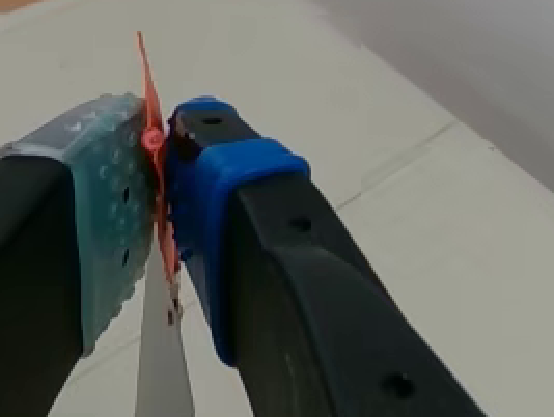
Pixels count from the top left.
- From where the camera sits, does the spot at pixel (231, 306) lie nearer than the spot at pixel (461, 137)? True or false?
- true
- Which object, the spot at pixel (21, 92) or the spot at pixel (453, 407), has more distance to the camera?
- the spot at pixel (21, 92)
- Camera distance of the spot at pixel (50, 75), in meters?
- 0.555 m
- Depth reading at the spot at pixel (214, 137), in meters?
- 0.111 m
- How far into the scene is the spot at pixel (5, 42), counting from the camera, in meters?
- 0.569 m
